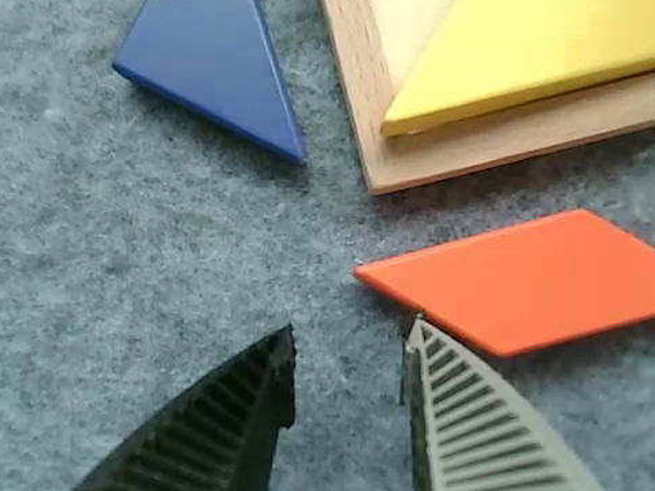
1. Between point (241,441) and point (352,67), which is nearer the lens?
Point (241,441).
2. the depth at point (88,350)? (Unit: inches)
5 inches.
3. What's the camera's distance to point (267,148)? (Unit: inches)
5 inches.
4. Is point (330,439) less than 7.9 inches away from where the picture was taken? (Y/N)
Y.
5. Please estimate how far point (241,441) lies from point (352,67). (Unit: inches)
3 inches.
